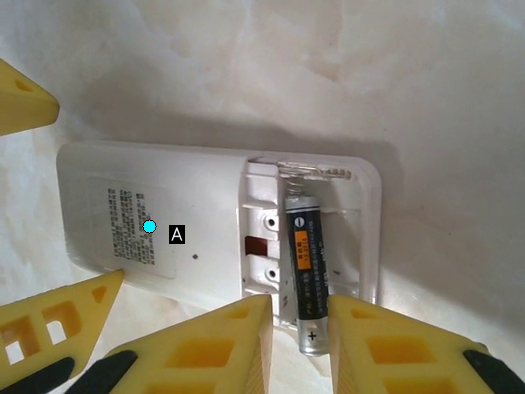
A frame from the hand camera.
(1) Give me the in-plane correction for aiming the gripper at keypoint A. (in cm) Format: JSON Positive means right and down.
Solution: {"right_cm": -5.0, "down_cm": -0.3}
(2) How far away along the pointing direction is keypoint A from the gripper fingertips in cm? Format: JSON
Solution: {"value_cm": 3.4}
